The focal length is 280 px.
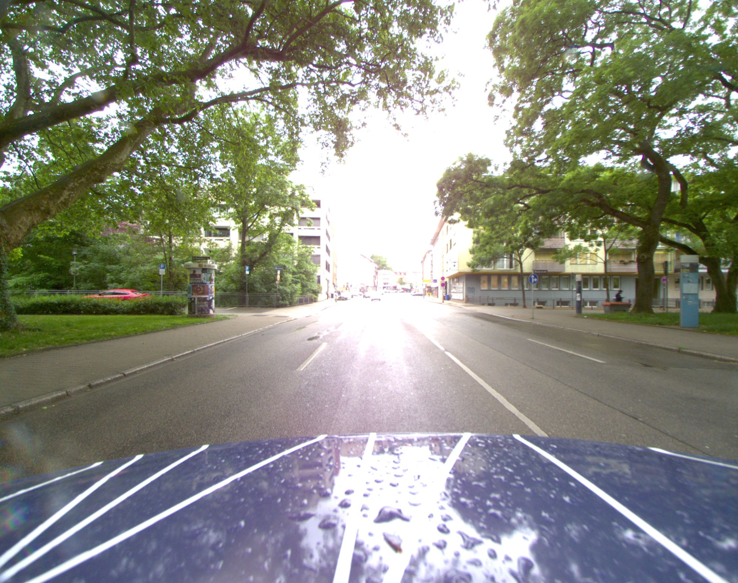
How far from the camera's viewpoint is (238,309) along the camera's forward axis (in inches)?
873

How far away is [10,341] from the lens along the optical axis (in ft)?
23.9

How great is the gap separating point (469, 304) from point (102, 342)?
2961 centimetres

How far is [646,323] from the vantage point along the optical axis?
12084mm

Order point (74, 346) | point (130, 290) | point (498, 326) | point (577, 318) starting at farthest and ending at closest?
point (130, 290) > point (577, 318) > point (498, 326) > point (74, 346)

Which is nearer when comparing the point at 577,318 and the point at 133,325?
the point at 133,325

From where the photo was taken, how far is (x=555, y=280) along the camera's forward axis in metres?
34.7

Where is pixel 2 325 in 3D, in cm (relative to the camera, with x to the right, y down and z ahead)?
(-953, 89, 744)

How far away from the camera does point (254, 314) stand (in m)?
19.0

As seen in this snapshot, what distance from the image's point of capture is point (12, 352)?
21.2 feet

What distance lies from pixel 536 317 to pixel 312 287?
23.6 metres

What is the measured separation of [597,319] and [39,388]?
19.9 metres

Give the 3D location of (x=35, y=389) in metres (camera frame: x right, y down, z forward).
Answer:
(-5.69, 1.67, 4.85)

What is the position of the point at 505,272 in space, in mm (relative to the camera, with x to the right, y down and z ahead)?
(16475, -2239, 33323)

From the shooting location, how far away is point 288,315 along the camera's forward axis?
1945 cm

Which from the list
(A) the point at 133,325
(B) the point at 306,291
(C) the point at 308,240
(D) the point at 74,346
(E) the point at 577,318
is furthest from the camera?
(C) the point at 308,240

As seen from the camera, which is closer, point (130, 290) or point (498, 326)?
point (498, 326)

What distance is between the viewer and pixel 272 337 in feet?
34.2

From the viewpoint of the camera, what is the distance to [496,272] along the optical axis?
109 ft

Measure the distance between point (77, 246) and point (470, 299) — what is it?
41101 mm

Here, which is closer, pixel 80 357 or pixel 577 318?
pixel 80 357

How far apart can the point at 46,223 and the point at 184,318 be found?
6.66 m

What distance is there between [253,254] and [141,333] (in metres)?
16.7
